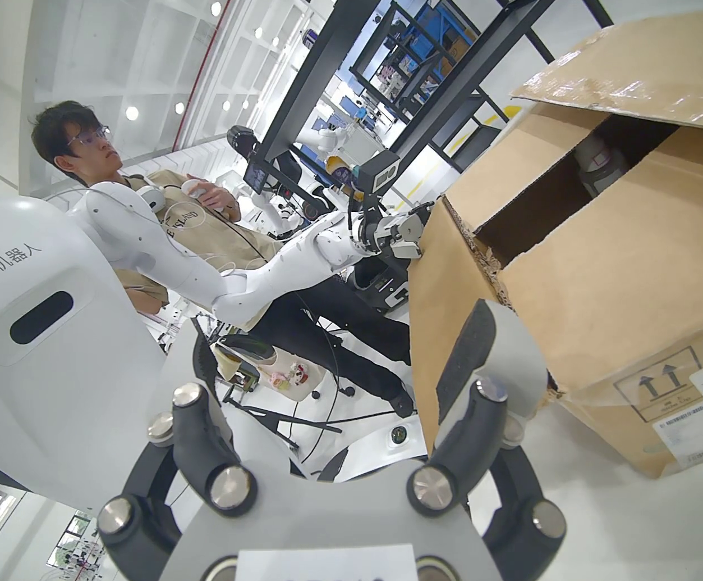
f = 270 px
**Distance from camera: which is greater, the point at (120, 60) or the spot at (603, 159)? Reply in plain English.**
From the camera's viewpoint, the farther of the point at (120, 60) and the spot at (603, 159) is the point at (120, 60).

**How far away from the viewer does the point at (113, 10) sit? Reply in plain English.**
The camera is separated from the point at (113, 10) by 279.2 centimetres.

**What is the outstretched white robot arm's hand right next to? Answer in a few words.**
The side of the cardboard box

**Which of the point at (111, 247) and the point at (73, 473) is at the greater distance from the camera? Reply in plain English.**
Of the point at (111, 247) and the point at (73, 473), the camera is farther from the point at (111, 247).

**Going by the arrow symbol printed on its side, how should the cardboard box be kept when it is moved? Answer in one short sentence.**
Keep it upright, with the printed arrows pointing up.

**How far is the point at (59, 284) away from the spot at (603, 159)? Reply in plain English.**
The real-world distance between the point at (59, 284) and the spot at (603, 159) is approximately 54.0 centimetres.

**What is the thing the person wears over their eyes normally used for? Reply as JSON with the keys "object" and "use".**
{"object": "glasses", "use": "helping the wearer see clearly"}

